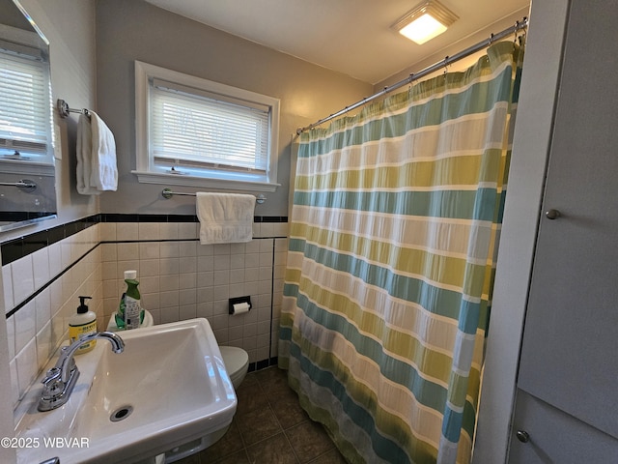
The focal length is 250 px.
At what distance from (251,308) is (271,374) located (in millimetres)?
564

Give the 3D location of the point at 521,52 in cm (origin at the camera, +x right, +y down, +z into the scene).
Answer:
(65, -55, 78)

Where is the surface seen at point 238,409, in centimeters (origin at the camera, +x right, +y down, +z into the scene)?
(-46, 117, 168)

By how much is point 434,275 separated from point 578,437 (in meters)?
0.52

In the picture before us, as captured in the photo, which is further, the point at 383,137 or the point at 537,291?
the point at 383,137

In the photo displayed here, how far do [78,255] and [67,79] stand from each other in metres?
0.68

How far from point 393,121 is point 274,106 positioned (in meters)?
0.98

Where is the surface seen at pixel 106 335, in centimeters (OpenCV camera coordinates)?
(-64, 33, 80)

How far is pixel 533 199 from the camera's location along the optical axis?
0.71m

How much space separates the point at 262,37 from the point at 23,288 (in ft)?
5.84

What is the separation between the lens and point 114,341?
804mm

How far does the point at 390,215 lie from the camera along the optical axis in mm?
1196

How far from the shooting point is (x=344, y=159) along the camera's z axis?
4.90ft

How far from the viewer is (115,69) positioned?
1382mm

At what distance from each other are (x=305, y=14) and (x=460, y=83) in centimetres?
102

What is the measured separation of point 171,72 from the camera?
4.93ft

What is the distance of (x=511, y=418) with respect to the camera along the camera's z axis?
0.76 meters

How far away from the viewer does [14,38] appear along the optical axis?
0.60 metres

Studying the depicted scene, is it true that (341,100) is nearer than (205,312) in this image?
No

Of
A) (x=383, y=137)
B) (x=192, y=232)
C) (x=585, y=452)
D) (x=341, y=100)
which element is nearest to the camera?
(x=585, y=452)

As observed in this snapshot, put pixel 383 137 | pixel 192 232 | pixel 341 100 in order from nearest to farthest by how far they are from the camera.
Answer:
pixel 383 137, pixel 192 232, pixel 341 100

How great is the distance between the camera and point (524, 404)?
74cm

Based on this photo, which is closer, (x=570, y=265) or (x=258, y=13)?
(x=570, y=265)
